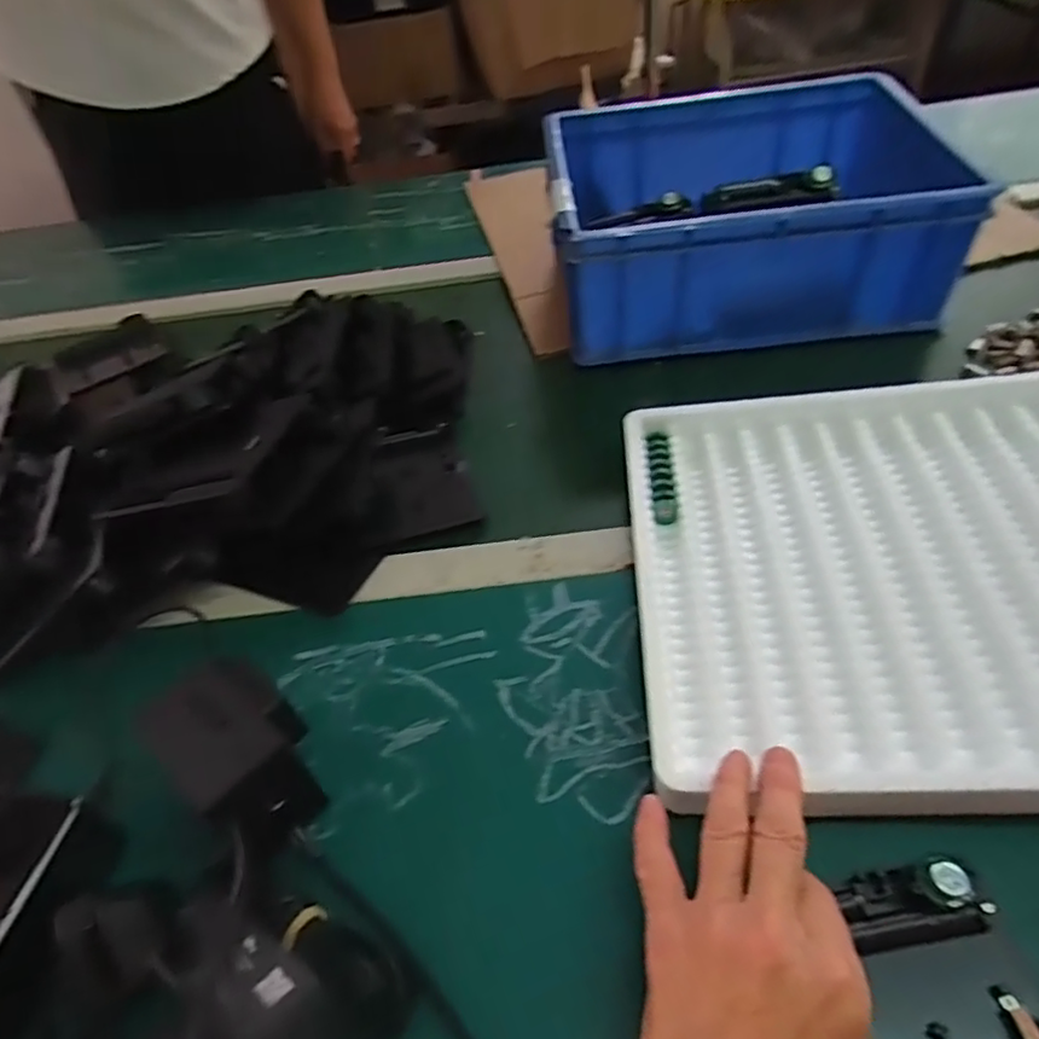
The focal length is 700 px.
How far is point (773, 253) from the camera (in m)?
0.585
